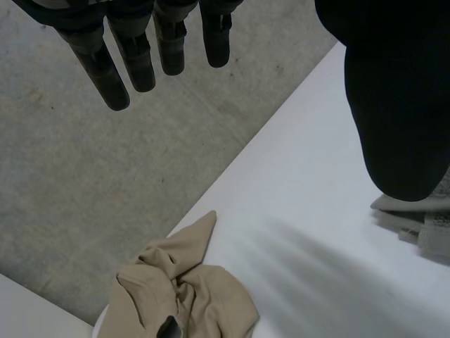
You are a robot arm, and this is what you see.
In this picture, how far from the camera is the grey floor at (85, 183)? The grey floor at (85, 183) sits 60.8 cm from the camera.
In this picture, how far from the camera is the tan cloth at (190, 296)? The tan cloth at (190, 296) sits 36.1 cm from the camera.
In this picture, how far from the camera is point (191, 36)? Point (191, 36) sits 65.0 cm from the camera.
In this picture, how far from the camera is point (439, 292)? Point (439, 292) sits 18.7 cm from the camera.
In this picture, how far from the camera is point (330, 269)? Point (330, 269) sits 26.1 cm from the camera.
